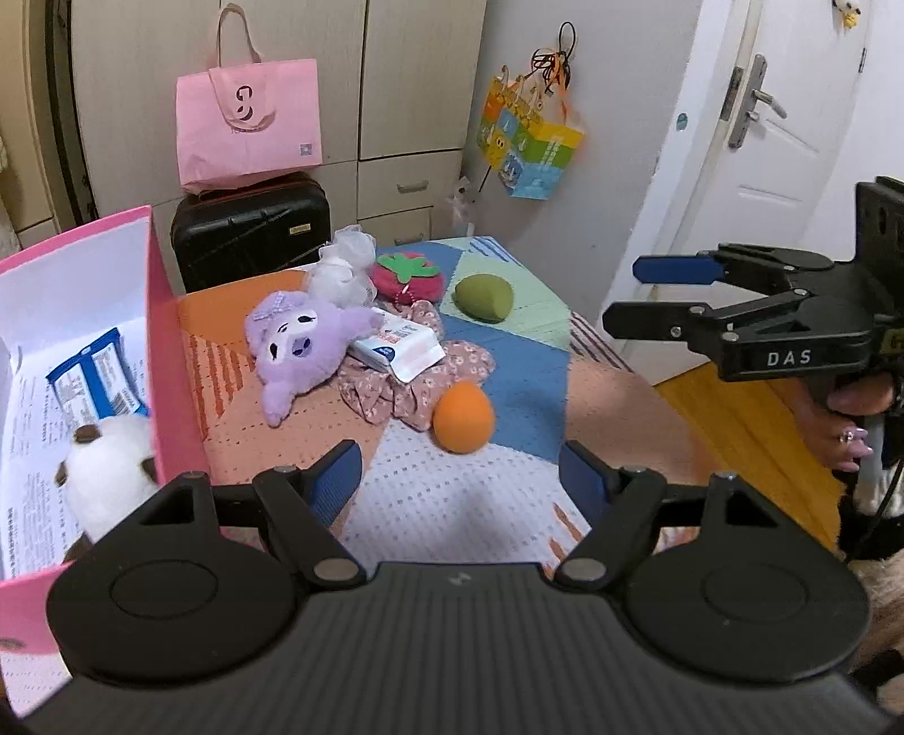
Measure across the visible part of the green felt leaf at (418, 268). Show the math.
Physical size ≈ 4.5 cm
Opposite edges: (386, 268), (438, 268)
Size in the image = 438 − 386 = 52 px
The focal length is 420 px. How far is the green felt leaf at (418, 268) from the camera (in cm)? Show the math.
Distance from the camera = focal length × physical size / size in the image = 420 × 4.5 / 52 = 36.3 cm
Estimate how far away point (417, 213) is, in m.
1.261
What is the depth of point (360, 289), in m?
0.349
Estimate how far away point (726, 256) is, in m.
0.219
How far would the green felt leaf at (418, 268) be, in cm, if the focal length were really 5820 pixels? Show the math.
Distance from the camera = focal length × physical size / size in the image = 5820 × 4.5 / 52 = 503.7 cm
